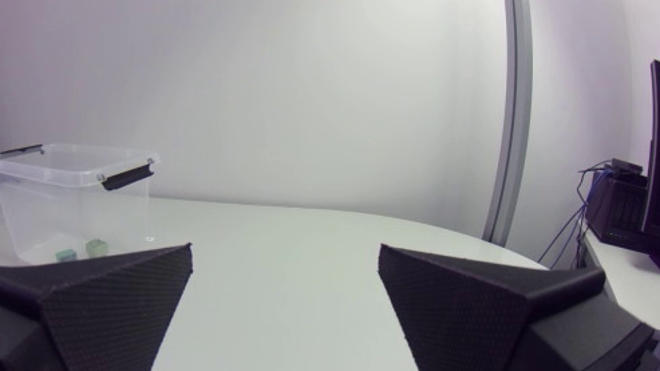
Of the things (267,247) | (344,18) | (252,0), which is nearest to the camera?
(267,247)

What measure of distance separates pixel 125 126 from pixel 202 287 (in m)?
0.559

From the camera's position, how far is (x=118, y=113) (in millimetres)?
662

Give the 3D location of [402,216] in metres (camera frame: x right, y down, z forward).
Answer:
(0.214, 0.091, 0.879)

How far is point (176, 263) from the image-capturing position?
8.2cm

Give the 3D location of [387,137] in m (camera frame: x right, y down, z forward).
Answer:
(0.157, -0.129, 0.808)

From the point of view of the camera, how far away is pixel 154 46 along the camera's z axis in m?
0.633

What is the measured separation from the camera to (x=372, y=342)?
0.328m

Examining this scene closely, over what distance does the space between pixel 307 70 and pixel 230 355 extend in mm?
652

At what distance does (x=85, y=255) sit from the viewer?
0.928 ft

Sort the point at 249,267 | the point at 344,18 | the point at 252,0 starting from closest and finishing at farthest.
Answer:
the point at 249,267, the point at 252,0, the point at 344,18

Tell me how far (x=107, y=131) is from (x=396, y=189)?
32.89 inches

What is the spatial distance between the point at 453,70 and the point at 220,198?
2.463 ft

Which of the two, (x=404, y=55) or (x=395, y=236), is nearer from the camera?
(x=395, y=236)

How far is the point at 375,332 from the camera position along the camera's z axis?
0.345 m

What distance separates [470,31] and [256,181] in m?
0.771

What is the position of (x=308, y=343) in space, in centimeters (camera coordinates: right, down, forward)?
(-2.0, 18.1, 31.5)

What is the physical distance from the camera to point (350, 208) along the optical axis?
845 millimetres

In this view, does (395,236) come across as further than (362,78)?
No

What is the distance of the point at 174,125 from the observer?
0.703 m

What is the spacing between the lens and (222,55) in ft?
2.220

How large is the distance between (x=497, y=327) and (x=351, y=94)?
758 millimetres

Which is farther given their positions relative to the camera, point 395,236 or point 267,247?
point 395,236
